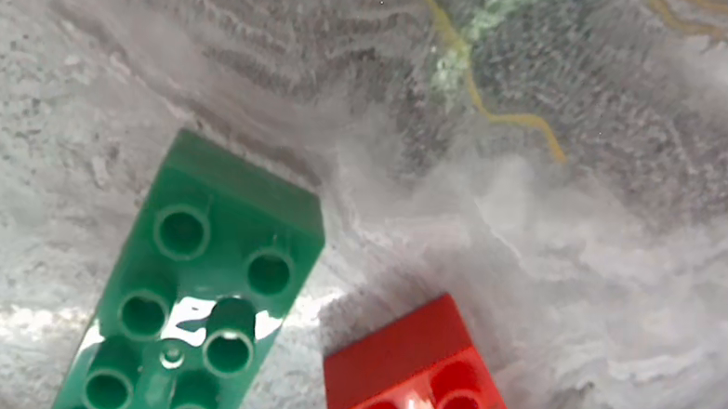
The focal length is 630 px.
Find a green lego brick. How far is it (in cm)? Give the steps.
Position in the image: (220, 252)
Edges: (101, 294), (257, 370)
Size in the image = √((257 − 101)² + (370 − 294)²) = 174 px
True size ≈ 3.0 cm
Distance = focal length × true size ÷ size in the image = 630 × 3.0 ÷ 174 = 10.9 cm
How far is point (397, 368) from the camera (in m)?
0.12
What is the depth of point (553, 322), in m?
0.14
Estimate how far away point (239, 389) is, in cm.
11.6
